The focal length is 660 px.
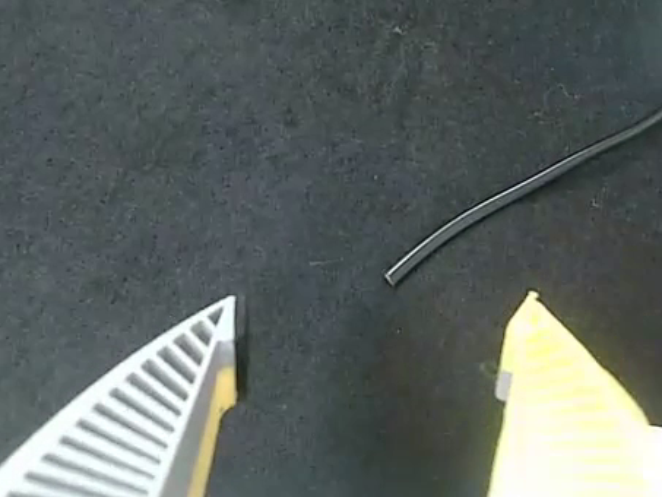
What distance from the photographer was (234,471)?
187 millimetres

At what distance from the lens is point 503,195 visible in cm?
21.3

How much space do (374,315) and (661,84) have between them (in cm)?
12.6

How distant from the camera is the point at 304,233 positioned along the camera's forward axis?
0.203 meters

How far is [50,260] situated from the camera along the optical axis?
19.0cm

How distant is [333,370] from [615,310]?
0.089m

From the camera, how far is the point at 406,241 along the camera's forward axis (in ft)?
0.679

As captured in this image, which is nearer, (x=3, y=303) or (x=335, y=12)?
(x=3, y=303)

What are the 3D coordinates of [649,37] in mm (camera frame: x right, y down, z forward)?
(108, -72, 233)

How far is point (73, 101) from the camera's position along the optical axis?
200 mm

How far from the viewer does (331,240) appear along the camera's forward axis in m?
0.204

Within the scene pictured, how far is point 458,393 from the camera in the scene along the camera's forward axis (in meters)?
0.201

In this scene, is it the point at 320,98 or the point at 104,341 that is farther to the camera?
the point at 320,98

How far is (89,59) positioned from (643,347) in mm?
192

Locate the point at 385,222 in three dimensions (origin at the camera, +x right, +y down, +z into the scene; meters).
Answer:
(0.017, -0.008, 0.207)

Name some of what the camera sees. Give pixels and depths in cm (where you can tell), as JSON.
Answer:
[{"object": "black table", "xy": [46, 47], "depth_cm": 20.2}, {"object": "thin cable", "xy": [556, 171]}]

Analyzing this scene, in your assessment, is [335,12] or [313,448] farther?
[335,12]

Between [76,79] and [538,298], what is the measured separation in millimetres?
158
